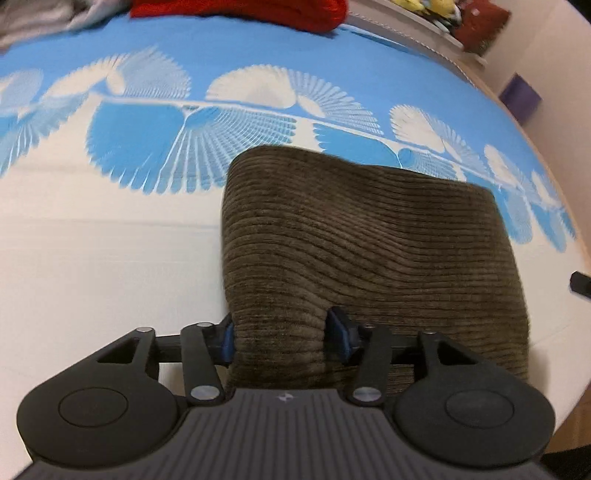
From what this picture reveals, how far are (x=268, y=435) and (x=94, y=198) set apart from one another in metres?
0.269

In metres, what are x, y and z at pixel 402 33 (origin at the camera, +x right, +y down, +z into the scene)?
(0.540, -1.010, 0.905)

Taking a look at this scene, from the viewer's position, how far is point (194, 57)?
36.8 cm

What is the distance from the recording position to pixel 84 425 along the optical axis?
0.131ft

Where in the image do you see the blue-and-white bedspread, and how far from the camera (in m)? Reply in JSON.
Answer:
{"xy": [110, 258], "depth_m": 0.204}

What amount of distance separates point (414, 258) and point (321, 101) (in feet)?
1.059

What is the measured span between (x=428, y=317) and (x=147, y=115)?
1.197 ft

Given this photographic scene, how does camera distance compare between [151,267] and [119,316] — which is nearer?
[119,316]

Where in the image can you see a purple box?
(519, 98)

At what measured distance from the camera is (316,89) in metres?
0.409

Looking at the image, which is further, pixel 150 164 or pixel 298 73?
pixel 298 73

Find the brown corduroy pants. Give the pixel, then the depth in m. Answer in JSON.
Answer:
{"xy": [361, 258], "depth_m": 0.167}

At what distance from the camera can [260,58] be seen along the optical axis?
0.415m

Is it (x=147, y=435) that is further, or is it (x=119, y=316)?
(x=119, y=316)

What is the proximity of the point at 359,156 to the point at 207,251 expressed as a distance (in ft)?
0.806

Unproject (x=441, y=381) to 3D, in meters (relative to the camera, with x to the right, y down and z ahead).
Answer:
(0.042, 0.036, 0.060)

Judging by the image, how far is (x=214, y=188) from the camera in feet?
0.878

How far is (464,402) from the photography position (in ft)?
0.166

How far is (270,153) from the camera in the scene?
0.591 ft

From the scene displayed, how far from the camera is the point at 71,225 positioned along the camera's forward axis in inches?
7.93
